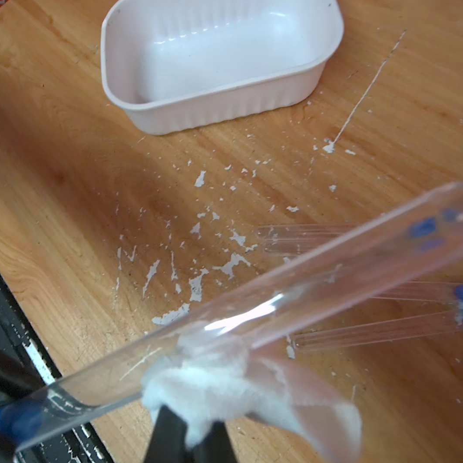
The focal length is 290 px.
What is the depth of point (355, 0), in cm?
37.1
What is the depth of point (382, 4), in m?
0.361
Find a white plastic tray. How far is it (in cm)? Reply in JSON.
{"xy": [220, 41], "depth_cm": 38.2}
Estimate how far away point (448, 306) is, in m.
0.247
